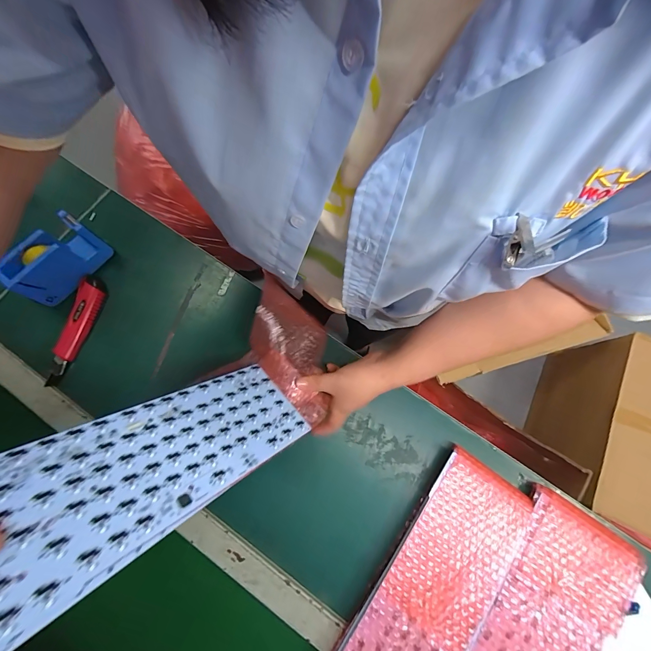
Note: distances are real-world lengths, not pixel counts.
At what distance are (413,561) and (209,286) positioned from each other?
48.6 centimetres

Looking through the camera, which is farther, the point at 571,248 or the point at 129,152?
the point at 129,152

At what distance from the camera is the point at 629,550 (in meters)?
0.394

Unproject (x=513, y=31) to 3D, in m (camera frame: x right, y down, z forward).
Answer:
(0.064, -0.100, 0.106)

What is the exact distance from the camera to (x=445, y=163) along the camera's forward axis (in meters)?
0.164

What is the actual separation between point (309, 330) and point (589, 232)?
34.1cm

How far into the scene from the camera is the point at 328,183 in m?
0.192

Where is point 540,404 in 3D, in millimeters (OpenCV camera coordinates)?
(783, 287, 1142)

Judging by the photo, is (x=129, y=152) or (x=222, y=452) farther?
(x=129, y=152)

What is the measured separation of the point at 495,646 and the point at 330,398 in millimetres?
349

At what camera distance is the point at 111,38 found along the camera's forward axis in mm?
174

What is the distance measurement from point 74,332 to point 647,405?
1.326 metres

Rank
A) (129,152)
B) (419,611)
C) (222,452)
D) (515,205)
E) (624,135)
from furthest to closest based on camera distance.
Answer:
(129,152) → (419,611) → (222,452) → (515,205) → (624,135)

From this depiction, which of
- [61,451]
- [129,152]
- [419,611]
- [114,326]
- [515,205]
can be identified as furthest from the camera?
[129,152]

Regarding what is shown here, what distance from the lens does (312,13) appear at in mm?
139

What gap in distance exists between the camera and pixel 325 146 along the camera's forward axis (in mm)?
178

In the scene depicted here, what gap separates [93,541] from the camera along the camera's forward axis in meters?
0.231

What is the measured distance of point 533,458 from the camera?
0.877 meters

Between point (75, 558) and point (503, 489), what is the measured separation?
1.522ft

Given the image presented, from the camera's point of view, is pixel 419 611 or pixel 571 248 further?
pixel 419 611

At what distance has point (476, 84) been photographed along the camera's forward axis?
0.381 ft

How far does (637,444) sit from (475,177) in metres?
1.077

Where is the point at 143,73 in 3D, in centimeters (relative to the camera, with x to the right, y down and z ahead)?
(-10.7, -14.8, 18.5)
